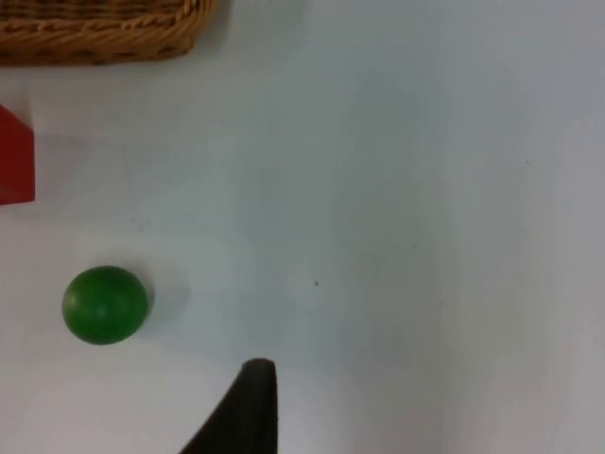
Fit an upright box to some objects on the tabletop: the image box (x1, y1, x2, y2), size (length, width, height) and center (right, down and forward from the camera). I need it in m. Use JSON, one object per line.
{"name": "green ball", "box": [62, 266, 148, 345], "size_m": [0.042, 0.042, 0.038], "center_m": [-0.109, 0.046, 0.329]}

